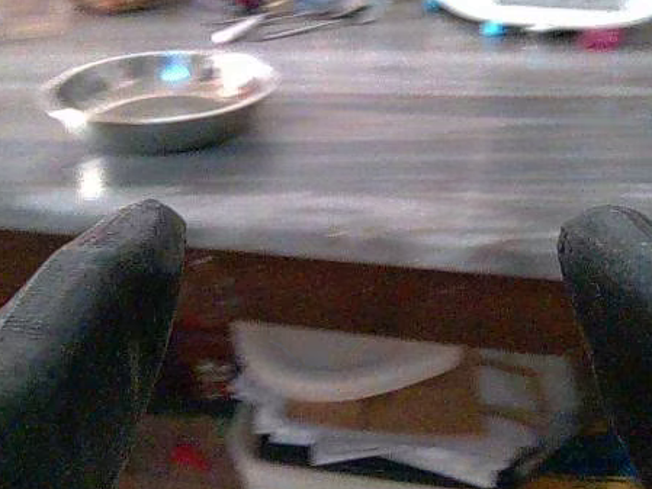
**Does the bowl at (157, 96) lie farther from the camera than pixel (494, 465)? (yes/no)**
No

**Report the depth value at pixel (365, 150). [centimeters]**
33.4

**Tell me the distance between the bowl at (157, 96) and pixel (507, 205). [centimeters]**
24.9

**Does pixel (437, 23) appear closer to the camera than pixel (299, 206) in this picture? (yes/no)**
No

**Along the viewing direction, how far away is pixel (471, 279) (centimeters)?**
27.1

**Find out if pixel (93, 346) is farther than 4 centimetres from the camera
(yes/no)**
Yes

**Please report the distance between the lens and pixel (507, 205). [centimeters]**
27.7

